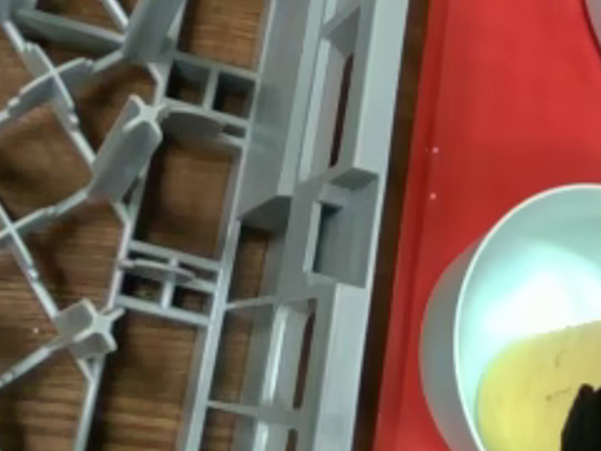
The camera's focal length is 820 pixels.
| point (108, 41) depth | 28 centimetres. |
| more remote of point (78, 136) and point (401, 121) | Point (401, 121). |
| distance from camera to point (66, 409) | 27 centimetres. |
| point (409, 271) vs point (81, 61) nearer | Point (81, 61). |
